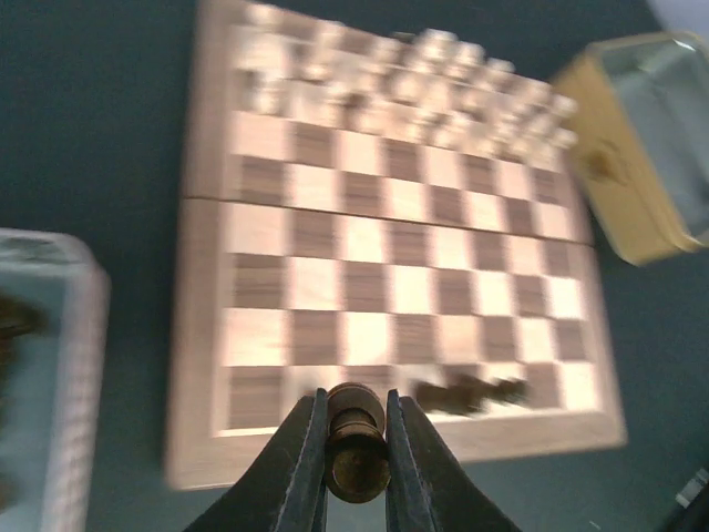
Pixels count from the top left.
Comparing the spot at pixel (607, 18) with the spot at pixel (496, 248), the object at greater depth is the spot at pixel (607, 18).
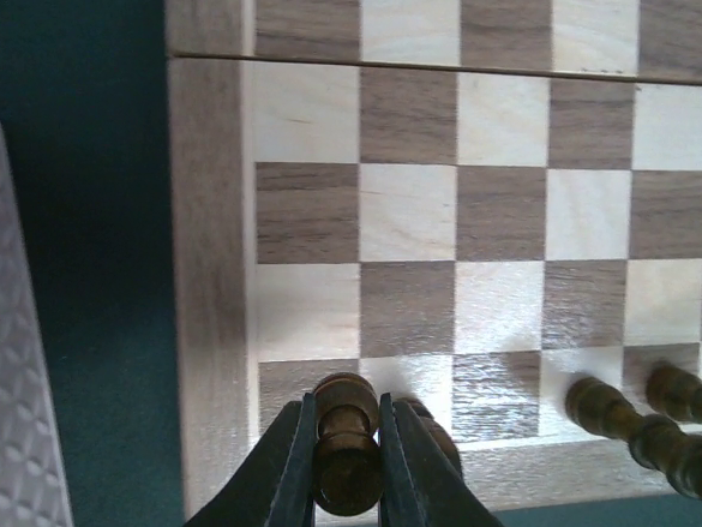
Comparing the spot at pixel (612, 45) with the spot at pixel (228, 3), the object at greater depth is the spot at pixel (612, 45).
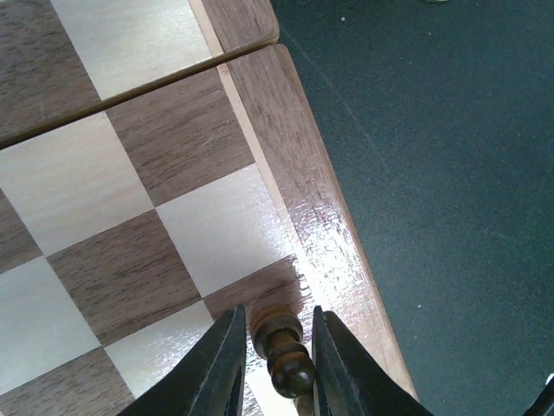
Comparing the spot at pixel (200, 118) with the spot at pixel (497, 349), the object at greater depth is the spot at pixel (497, 349).
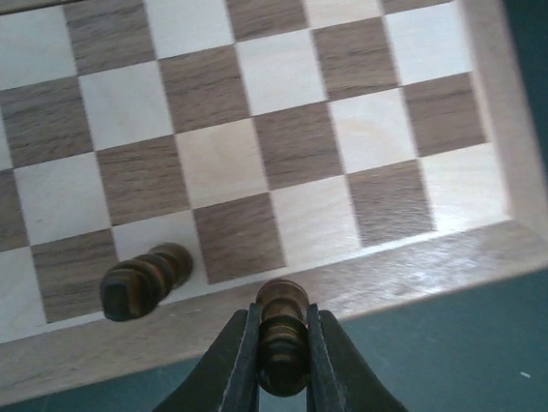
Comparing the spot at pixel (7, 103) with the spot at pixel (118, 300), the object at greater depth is the spot at pixel (7, 103).
